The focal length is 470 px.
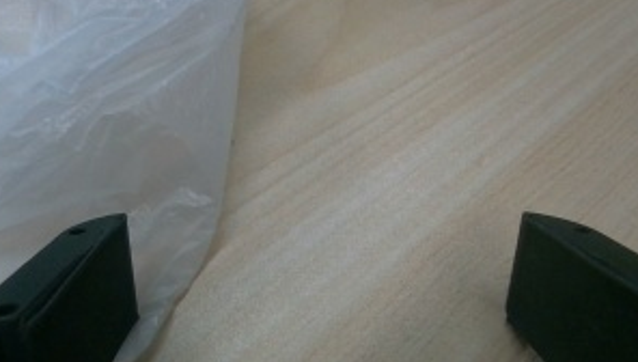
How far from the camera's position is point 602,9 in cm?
16.3

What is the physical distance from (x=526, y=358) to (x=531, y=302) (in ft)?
0.075

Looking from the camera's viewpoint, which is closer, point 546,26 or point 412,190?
point 412,190

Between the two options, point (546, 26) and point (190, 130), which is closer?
point (190, 130)

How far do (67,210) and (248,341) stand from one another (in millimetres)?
55

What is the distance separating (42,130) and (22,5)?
53 millimetres

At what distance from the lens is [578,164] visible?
0.420ft

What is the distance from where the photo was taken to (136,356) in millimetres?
92

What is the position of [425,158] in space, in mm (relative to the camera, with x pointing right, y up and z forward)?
(28, 6, 126)

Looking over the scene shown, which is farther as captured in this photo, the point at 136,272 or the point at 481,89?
the point at 481,89

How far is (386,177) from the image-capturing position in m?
0.121

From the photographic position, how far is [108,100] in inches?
5.06

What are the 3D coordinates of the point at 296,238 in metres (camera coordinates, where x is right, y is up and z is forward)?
(-0.006, -0.014, 0.110)

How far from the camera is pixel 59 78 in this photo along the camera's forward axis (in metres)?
0.129

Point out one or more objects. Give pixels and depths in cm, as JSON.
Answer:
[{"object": "plastic bag", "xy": [24, 89], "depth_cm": 12.6}]

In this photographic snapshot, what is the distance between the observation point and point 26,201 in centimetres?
11.0

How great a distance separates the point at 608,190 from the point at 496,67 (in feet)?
0.153

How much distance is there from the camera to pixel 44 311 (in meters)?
0.059
